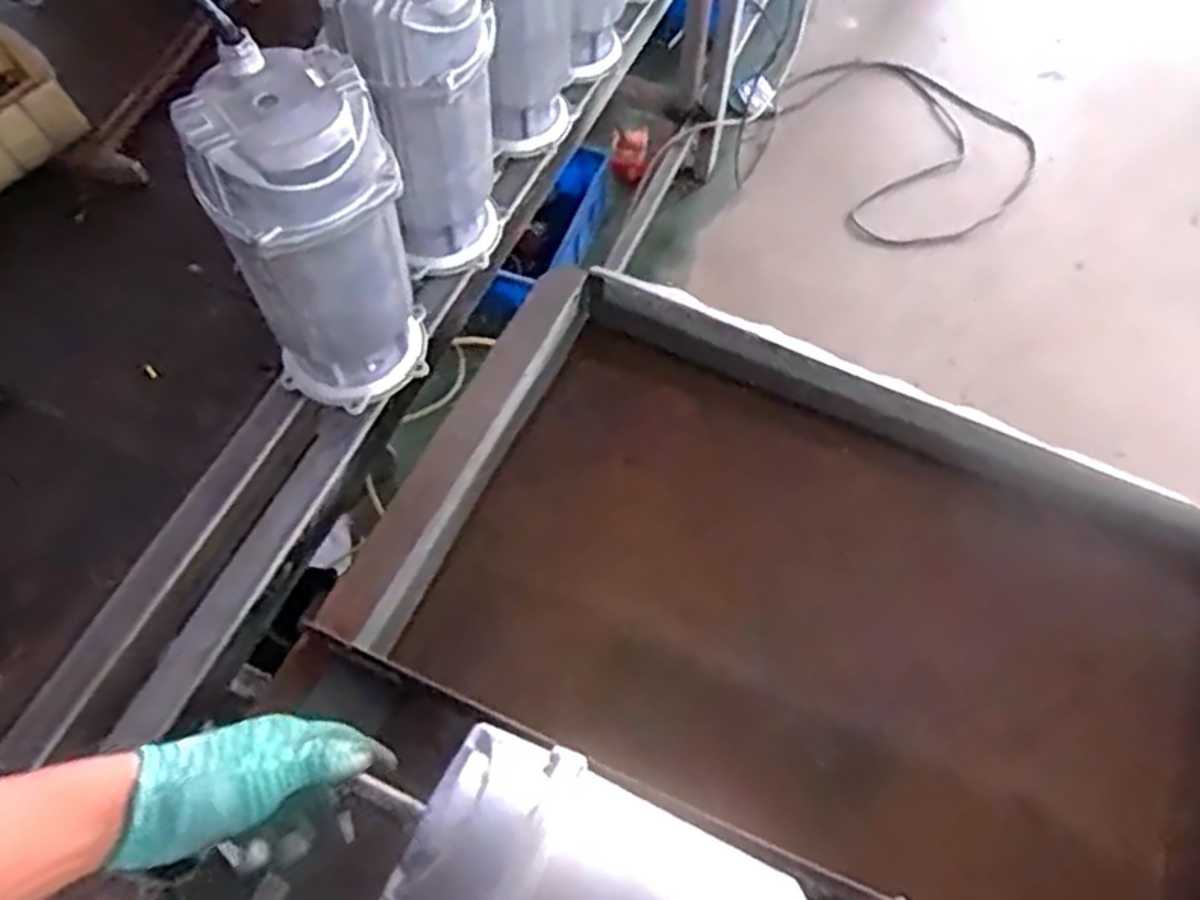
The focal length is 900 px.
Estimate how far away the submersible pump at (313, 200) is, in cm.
71.3
